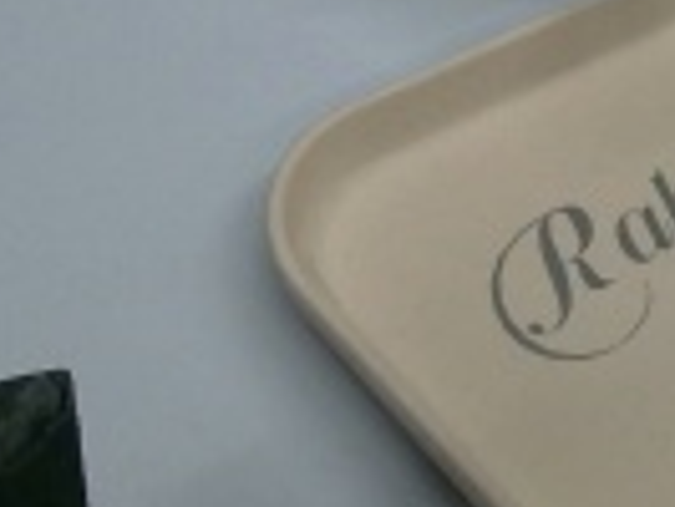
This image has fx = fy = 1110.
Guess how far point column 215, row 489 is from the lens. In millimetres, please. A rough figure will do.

179 mm

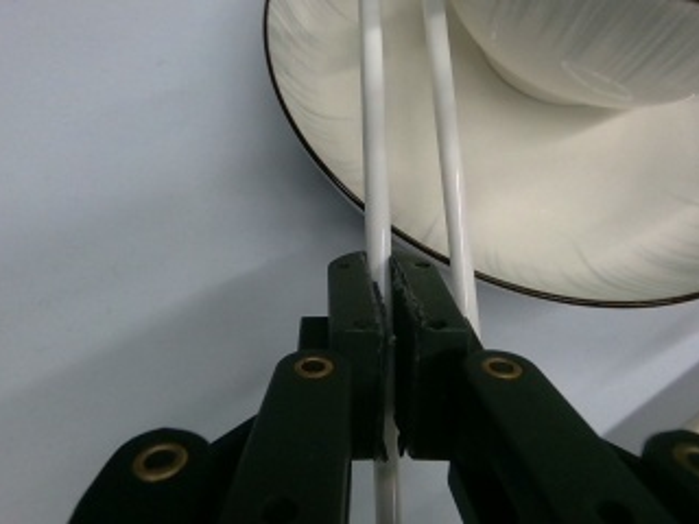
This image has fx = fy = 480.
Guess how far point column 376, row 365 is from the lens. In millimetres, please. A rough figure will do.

78 mm

